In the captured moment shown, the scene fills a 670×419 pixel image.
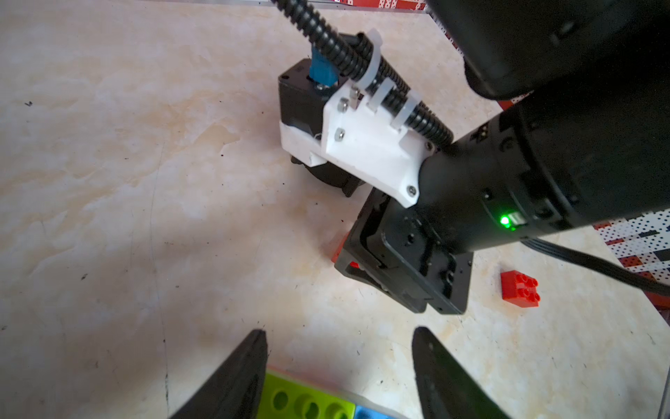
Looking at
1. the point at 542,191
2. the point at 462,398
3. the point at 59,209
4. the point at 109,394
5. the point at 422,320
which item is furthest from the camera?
the point at 422,320

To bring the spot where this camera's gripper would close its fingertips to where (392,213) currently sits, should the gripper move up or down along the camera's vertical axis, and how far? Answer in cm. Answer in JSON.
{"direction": "up", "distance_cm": 4.8}

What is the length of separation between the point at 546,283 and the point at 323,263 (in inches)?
12.31

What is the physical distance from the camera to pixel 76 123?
0.204 metres

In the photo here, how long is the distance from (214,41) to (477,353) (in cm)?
45.0

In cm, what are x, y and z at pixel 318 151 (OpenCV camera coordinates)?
(-1.1, -2.9, 13.3)

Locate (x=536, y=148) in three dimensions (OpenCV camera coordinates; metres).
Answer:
(0.074, -0.021, 0.088)

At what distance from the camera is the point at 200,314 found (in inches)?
7.10

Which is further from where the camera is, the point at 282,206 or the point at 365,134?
the point at 282,206

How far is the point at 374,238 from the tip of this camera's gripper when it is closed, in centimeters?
4.6

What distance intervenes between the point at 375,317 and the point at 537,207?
170mm

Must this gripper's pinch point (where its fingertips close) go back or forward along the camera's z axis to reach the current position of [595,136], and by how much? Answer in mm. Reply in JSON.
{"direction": "back", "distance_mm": 20}

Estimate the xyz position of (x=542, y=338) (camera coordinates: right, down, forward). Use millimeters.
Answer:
(243, 147, 280)

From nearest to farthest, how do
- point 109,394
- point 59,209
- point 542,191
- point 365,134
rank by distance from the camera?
point 542,191 < point 365,134 < point 109,394 < point 59,209

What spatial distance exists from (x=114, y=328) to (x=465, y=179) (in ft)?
0.775

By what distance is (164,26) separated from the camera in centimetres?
27.5

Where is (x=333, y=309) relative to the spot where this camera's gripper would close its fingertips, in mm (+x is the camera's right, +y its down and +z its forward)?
(-5, 36, 119)

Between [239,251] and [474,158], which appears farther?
[239,251]

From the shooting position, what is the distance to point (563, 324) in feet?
0.984

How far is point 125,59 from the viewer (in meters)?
0.242

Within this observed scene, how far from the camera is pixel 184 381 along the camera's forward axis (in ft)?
0.534

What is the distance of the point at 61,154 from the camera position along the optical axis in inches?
7.52

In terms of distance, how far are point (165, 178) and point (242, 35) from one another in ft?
0.709

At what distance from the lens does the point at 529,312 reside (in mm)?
290

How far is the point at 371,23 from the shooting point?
432 mm

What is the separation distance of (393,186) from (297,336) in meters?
0.148
